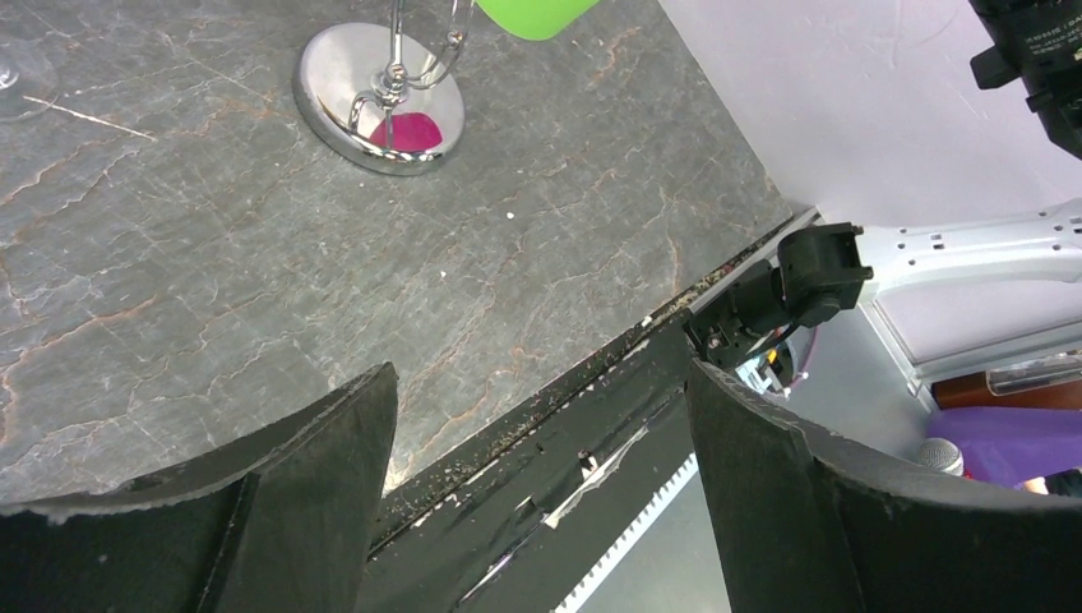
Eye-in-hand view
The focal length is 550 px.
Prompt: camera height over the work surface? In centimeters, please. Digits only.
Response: 39.1

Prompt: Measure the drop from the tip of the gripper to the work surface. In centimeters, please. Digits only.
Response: 26.8

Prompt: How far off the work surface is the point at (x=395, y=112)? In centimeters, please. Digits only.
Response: 2.3

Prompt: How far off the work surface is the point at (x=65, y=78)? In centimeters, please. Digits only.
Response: 0.0

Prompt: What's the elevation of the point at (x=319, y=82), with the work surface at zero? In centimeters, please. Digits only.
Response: 1.9

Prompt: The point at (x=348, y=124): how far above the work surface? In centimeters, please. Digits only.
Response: 1.9

